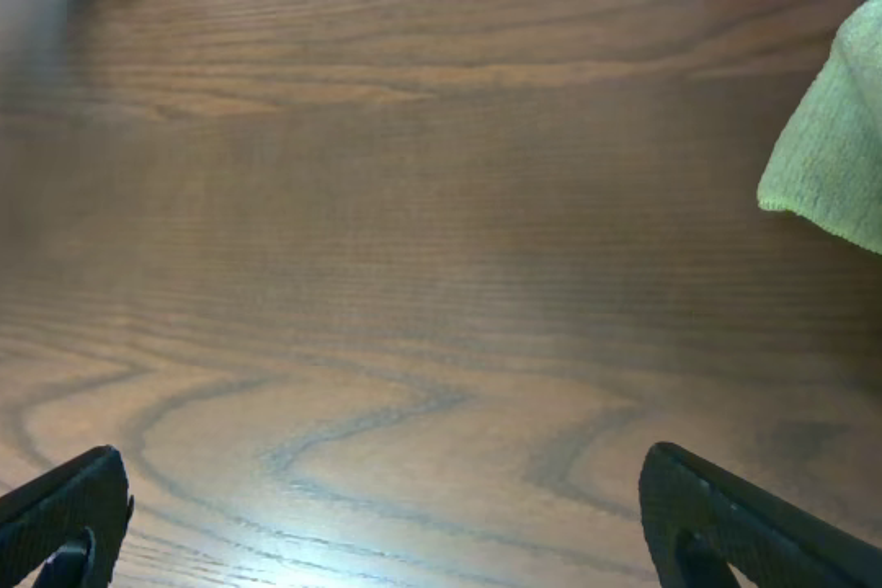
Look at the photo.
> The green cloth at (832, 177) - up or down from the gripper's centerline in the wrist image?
up
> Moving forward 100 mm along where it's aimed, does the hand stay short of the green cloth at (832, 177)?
Yep.
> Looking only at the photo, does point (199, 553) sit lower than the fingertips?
Yep.
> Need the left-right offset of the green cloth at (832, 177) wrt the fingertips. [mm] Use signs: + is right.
206
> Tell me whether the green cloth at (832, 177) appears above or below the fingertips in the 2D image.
Above.
